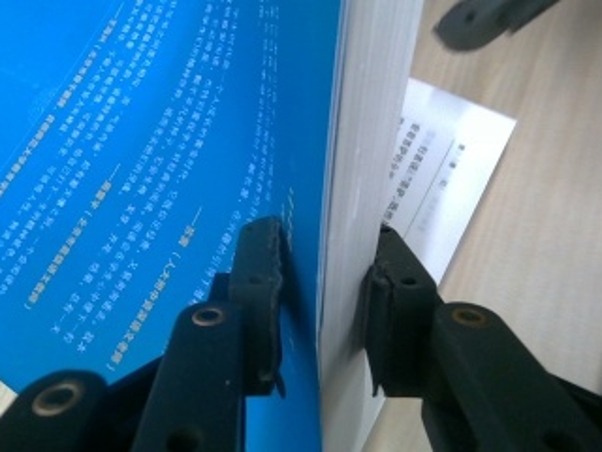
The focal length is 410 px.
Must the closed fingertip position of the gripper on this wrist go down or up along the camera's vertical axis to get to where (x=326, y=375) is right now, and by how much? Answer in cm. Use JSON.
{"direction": "down", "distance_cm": 2.6}

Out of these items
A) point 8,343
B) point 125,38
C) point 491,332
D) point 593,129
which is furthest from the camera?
point 593,129

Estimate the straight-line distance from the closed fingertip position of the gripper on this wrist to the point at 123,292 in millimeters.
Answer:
66

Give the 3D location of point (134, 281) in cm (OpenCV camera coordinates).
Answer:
(-5.5, 1.9, 13.2)

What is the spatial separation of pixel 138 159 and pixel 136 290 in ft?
0.15

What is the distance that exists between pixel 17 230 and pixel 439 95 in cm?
16.9

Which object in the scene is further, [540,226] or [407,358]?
[540,226]

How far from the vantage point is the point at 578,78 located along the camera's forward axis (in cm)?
18.1

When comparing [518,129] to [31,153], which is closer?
[31,153]

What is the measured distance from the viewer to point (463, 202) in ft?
0.55

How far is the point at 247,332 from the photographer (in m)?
0.07

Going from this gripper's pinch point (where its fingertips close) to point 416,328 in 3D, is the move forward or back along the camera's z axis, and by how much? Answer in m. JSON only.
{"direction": "back", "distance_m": 0.037}

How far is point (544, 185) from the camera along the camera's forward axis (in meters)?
0.17

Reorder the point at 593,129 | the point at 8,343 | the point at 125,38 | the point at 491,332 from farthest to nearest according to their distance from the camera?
the point at 593,129, the point at 125,38, the point at 8,343, the point at 491,332

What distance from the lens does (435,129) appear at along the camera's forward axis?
16.9cm

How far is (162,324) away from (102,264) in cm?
3.6

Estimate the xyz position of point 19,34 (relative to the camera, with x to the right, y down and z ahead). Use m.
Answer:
(-0.111, -0.076, 0.152)

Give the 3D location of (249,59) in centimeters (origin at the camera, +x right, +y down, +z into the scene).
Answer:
(-1.8, -5.9, 14.2)

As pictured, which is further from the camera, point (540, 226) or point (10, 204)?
point (540, 226)

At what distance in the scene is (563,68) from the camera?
0.596 ft

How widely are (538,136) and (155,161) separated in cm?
15.4

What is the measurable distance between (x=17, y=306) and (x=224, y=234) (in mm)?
76

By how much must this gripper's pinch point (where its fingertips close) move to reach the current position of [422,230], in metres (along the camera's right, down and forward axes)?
(0.045, -0.005, 0.051)

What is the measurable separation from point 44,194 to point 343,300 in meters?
0.12

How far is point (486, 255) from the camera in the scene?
0.16 metres

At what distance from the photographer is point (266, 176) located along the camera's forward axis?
0.405 ft

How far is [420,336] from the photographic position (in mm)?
77
